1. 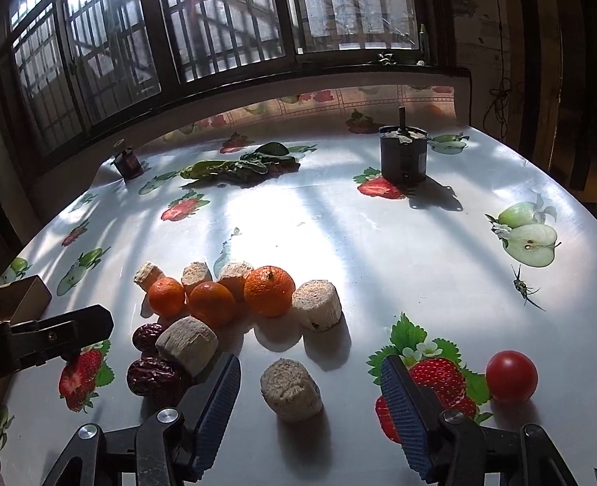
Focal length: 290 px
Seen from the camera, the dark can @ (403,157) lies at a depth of 0.309 metres.
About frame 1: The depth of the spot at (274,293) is 0.184 metres.
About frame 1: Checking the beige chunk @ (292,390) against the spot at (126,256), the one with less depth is the beige chunk @ (292,390).
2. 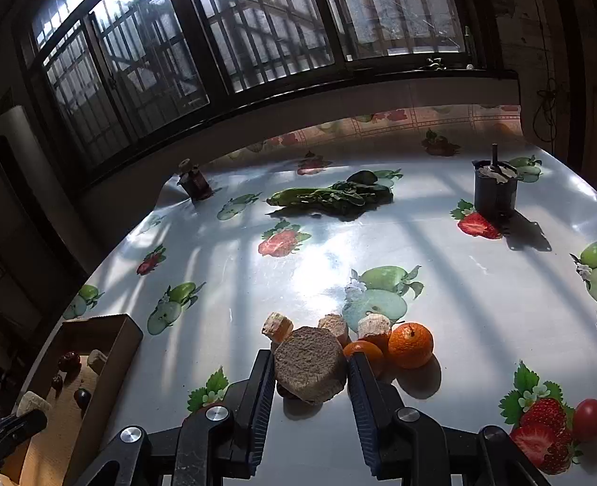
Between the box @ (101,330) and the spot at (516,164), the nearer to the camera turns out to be the box @ (101,330).
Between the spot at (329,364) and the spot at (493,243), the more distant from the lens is the spot at (493,243).
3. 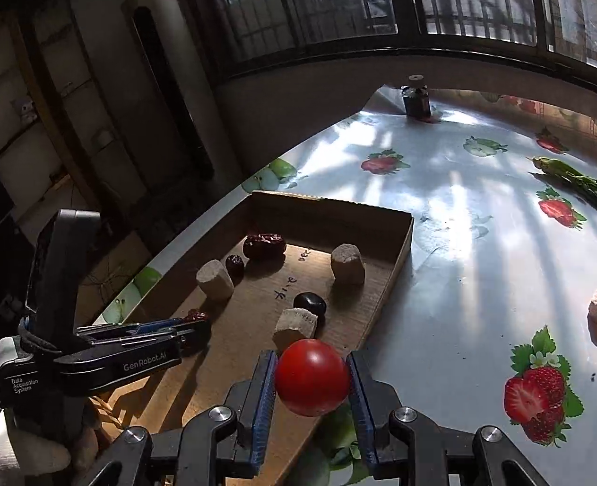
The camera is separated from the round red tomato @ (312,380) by 0.096 metres.
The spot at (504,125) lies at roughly 0.456 metres from the camera.
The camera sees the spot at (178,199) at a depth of 1.674 metres.
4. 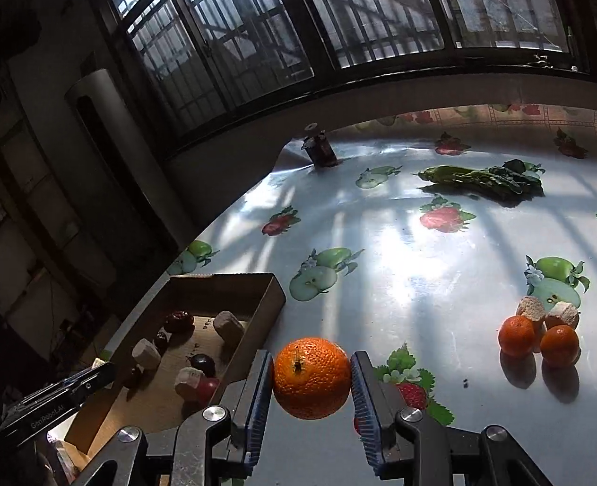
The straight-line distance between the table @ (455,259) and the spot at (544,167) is 0.295 metres.
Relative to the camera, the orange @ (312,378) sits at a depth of 0.096 metres.
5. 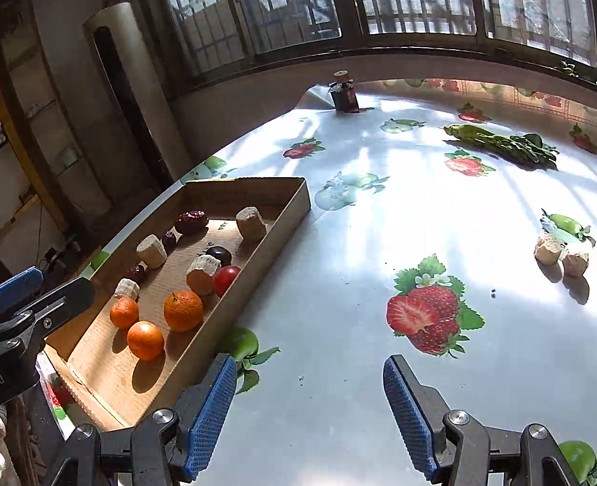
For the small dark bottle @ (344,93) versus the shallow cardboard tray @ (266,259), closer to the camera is the shallow cardboard tray.
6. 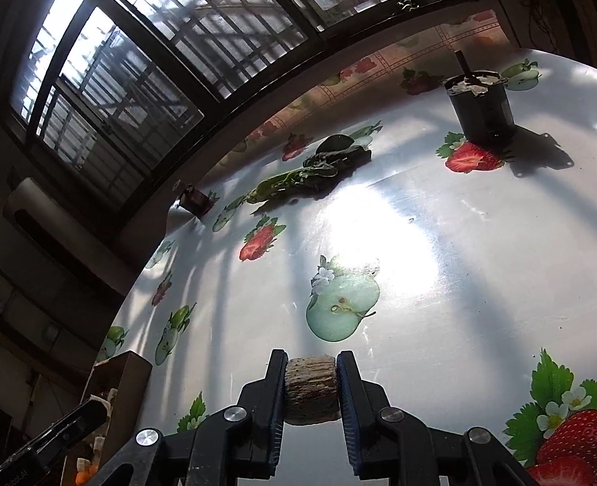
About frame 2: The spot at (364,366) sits 0.099 metres from the camera.
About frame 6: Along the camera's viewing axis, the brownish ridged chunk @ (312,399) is 0.095 metres out.
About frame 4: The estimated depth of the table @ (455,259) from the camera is 0.274 metres.
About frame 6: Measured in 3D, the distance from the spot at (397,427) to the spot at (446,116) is 0.350 metres.
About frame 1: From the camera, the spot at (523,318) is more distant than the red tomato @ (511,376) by 0.047 metres.
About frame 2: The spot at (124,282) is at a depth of 0.464 metres.
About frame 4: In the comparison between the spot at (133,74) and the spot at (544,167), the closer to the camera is the spot at (544,167).
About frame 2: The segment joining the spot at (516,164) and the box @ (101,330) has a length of 0.706 metres.
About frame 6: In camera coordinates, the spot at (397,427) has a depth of 0.064 metres.
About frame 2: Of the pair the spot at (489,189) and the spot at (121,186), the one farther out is the spot at (121,186).
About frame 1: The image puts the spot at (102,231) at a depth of 0.393 metres.
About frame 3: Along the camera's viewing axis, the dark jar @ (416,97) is 0.522 metres out.
